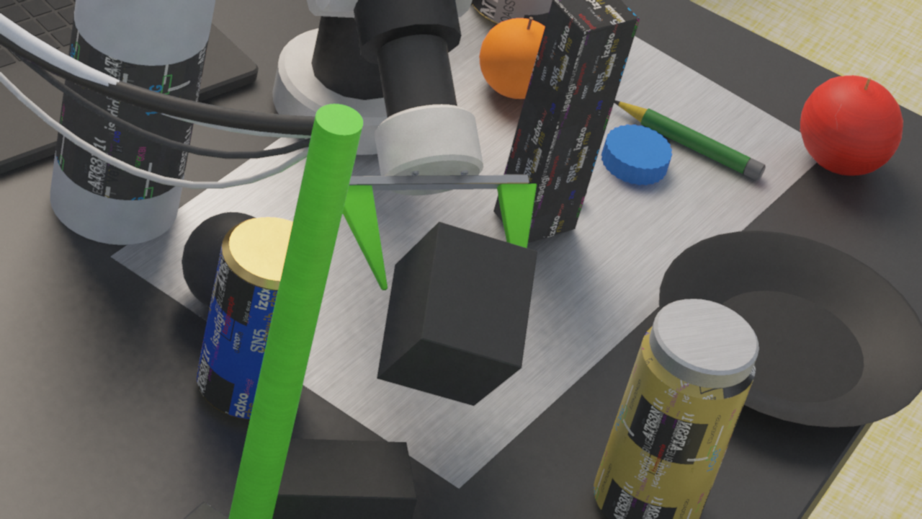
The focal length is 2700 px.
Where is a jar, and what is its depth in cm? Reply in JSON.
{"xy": [677, 413], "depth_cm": 163.9}
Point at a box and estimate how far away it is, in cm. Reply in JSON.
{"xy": [457, 314], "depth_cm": 164.5}
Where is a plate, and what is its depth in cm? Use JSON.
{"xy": [809, 325], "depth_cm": 189.9}
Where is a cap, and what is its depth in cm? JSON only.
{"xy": [636, 154], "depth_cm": 198.3}
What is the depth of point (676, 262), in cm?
188.9
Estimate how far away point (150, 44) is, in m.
1.709
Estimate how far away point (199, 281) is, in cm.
175.6
